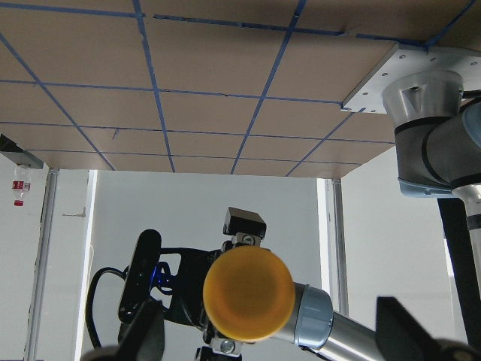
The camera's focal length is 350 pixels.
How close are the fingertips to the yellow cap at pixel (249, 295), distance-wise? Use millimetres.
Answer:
88
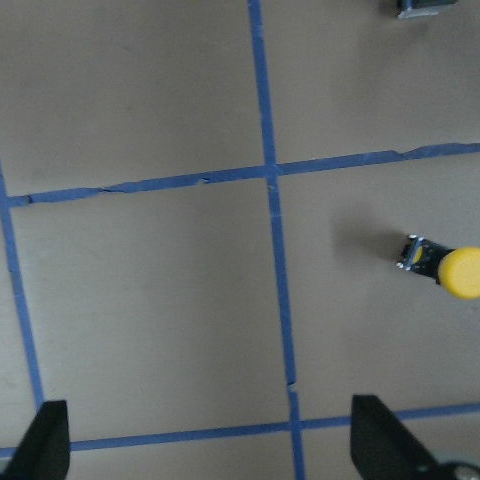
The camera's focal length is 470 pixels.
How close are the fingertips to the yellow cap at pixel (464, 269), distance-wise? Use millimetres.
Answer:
262
